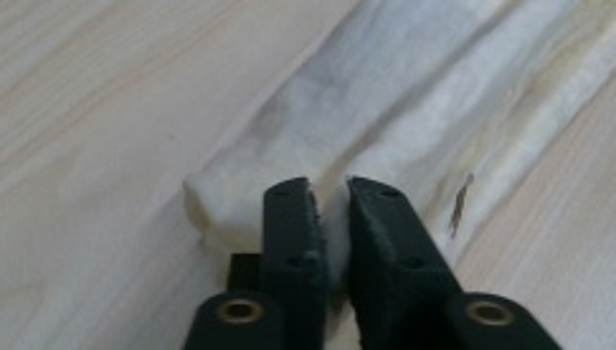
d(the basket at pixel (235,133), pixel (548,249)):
basket not found
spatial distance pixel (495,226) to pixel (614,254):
0.033 m
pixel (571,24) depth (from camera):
0.174 m
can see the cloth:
YES
